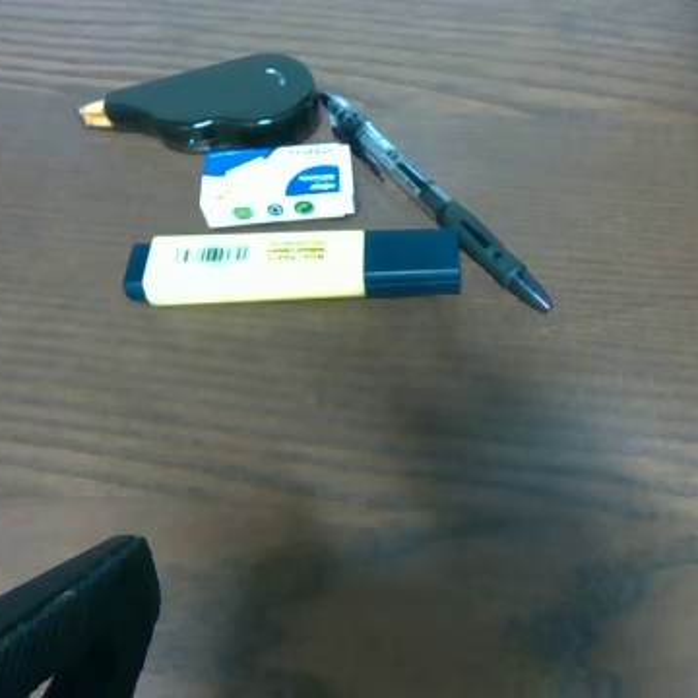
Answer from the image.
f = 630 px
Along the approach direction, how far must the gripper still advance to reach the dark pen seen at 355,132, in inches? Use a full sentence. The fingertips would draw level with the dark pen seen at 355,132 after a forward move of 8.0 inches.
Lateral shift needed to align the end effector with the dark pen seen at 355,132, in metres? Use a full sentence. Lining my fingers up with the dark pen seen at 355,132 takes a sideways move of 0.035 metres to the left.
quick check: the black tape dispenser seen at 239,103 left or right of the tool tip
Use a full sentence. To line up with the black tape dispenser seen at 239,103, the gripper must shift left.
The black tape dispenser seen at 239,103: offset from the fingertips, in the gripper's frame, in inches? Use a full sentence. The TCP reaches the black tape dispenser seen at 239,103 after a tool-frame translation of 3.2 inches to the left, 2.0 inches up and 7.9 inches forward.
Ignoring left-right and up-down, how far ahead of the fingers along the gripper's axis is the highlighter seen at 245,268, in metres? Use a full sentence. In the gripper's forward direction, the gap from the tips to the highlighter seen at 245,268 measures 0.134 metres.
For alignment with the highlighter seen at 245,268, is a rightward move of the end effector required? nope
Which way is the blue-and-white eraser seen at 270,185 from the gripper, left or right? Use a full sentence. Relative to the end effector, the blue-and-white eraser seen at 270,185 falls on the left.
